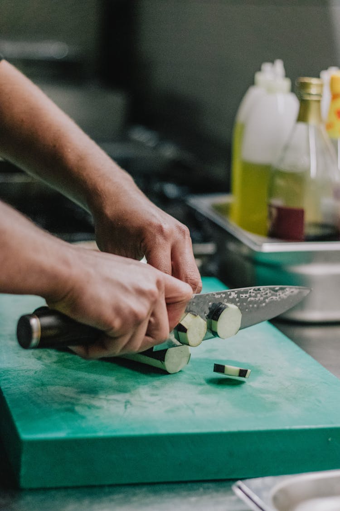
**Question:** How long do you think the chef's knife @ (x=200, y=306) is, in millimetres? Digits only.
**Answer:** 314

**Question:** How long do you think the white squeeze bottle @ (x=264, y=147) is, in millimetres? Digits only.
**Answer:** 237

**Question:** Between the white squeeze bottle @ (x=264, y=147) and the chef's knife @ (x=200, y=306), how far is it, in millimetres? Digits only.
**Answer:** 401

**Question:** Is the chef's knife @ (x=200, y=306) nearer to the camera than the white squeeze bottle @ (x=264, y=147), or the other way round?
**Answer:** chef's knife

